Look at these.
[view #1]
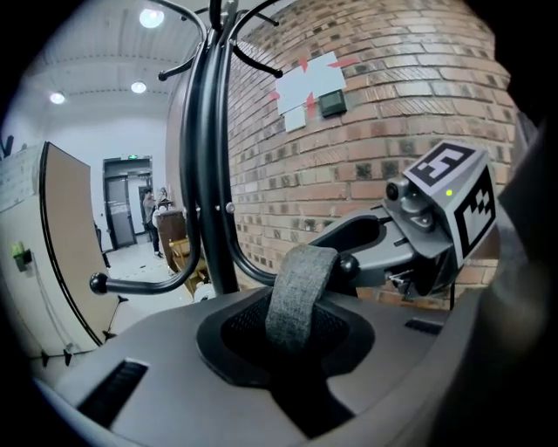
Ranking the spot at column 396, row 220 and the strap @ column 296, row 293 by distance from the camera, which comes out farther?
I'd go with the spot at column 396, row 220.
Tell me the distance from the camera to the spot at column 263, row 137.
Roughly 0.547m from the viewpoint.
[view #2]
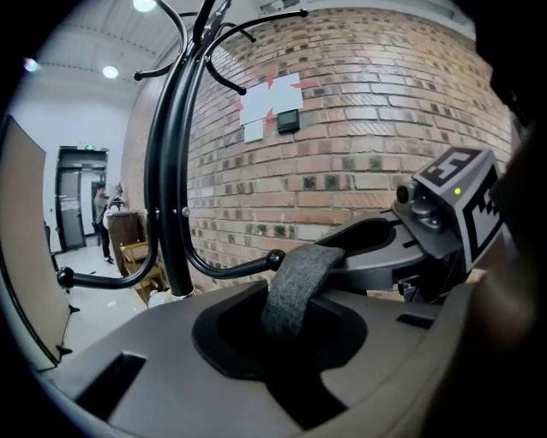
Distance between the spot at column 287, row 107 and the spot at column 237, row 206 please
They're about 0.461m apart.
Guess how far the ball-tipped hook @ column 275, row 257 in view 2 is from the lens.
About 0.115m from the camera.
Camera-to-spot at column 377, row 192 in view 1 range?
I'd estimate 0.321m.
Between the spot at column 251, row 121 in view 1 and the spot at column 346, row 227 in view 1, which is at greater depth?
It would be the spot at column 251, row 121 in view 1.
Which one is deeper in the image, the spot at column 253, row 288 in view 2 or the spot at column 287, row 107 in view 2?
It would be the spot at column 287, row 107 in view 2.
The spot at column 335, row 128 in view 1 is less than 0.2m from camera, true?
No.
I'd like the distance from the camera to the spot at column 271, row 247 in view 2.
I'd estimate 0.516m.
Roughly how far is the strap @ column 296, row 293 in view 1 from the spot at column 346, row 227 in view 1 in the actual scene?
Best guess: 0.099m.
